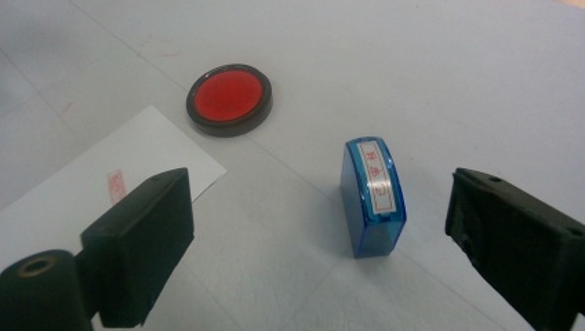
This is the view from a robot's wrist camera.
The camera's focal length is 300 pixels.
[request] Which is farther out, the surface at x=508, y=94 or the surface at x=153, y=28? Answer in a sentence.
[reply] Comparing the surface at x=153, y=28 and the surface at x=508, y=94, the more distant object is the surface at x=153, y=28.
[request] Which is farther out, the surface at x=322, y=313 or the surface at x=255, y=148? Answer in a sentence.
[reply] Comparing the surface at x=255, y=148 and the surface at x=322, y=313, the more distant object is the surface at x=255, y=148.
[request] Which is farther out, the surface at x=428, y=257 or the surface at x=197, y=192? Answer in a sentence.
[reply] Comparing the surface at x=197, y=192 and the surface at x=428, y=257, the more distant object is the surface at x=197, y=192.
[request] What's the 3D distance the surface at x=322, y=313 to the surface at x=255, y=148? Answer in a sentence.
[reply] The surface at x=322, y=313 and the surface at x=255, y=148 sit about 12 cm from each other.
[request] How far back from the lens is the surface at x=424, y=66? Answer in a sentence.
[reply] Relative to the camera, the surface at x=424, y=66 sits at a depth of 25 cm.
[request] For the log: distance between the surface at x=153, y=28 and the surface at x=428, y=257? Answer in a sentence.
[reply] The real-world distance between the surface at x=153, y=28 and the surface at x=428, y=257 is approximately 34 cm.
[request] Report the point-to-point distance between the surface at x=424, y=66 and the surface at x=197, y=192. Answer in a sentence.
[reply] The surface at x=197, y=192 lies at a distance from the surface at x=424, y=66 of about 21 cm.
